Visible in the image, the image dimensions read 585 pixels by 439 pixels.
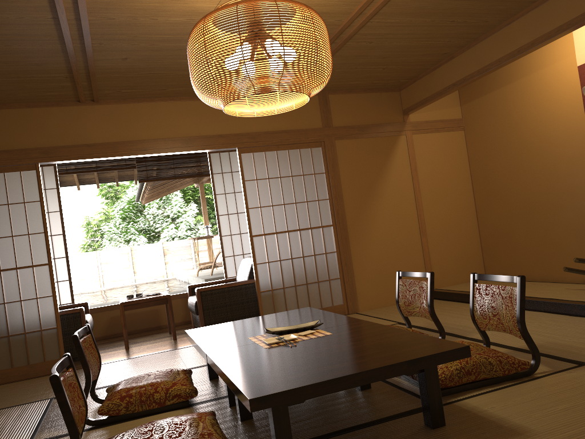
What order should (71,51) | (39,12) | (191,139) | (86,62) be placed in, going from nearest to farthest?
1. (39,12)
2. (71,51)
3. (86,62)
4. (191,139)

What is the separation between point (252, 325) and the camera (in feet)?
11.6

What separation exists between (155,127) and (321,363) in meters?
3.56

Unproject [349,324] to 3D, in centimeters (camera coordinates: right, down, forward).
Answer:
(35, 58, 308)

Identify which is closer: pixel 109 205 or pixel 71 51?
pixel 71 51

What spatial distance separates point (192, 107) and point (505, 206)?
3.63m

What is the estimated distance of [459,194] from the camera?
6157 millimetres

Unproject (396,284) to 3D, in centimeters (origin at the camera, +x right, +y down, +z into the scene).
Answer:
(83, 44, 405)

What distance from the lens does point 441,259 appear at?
6.03m

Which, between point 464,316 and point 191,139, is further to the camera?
point 191,139

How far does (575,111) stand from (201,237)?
7.48 m

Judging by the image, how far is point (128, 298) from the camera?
222 inches

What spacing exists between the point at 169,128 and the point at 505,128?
3.62 metres

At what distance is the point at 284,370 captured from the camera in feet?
7.29

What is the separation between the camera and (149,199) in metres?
11.0

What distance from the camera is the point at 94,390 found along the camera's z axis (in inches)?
133

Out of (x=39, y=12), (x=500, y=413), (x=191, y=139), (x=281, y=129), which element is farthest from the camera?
(x=281, y=129)

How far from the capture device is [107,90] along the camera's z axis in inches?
183

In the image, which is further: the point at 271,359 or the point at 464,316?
the point at 464,316

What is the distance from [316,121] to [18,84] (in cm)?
291

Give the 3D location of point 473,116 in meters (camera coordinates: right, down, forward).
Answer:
(2.16, -1.35, 6.05)

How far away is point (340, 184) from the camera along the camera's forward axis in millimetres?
5648

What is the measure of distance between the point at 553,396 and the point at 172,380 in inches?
83.6
